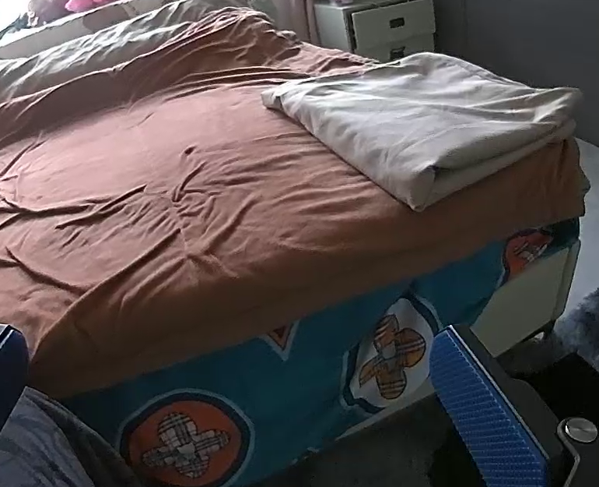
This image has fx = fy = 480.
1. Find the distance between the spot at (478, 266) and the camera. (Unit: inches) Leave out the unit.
26.8
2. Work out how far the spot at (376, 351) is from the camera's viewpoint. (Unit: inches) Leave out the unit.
26.2
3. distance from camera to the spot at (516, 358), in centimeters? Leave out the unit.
81.7
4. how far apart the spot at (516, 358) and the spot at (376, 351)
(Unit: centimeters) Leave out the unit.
33.8
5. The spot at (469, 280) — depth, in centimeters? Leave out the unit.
68.3
